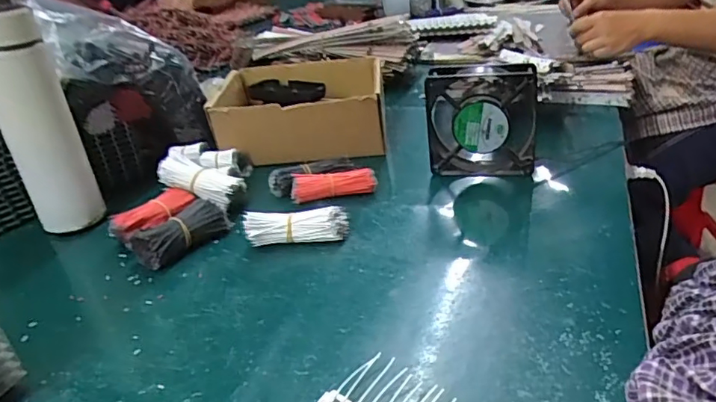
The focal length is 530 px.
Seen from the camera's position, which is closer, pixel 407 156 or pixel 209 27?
pixel 407 156

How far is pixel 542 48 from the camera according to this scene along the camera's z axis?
99.8 centimetres

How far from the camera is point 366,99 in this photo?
0.661 metres

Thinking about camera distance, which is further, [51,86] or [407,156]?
[407,156]

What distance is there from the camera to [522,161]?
1.923 feet

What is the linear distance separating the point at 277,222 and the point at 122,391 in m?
0.204

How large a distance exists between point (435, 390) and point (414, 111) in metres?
0.570

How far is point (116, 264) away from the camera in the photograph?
0.548 m

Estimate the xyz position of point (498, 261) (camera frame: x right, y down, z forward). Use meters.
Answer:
(0.124, 0.054, 0.459)

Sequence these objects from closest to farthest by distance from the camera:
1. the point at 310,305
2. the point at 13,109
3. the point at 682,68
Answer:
the point at 310,305 → the point at 13,109 → the point at 682,68

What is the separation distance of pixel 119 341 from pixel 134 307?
0.145ft

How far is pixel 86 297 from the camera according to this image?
503mm

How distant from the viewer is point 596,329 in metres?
0.372

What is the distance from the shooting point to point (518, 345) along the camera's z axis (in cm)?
37.2

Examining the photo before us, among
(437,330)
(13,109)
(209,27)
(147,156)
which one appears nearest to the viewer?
(437,330)

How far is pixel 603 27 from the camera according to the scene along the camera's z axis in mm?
903

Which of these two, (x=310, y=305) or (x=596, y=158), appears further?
(x=596, y=158)

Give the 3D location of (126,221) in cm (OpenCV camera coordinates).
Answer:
(-23.6, 2.1, 56.4)

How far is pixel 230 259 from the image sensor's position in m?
0.534

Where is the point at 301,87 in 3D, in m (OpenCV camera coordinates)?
(-0.081, -0.166, 0.786)

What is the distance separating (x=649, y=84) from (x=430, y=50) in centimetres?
51.3

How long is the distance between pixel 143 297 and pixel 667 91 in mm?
1104

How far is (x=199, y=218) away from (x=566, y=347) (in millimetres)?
378
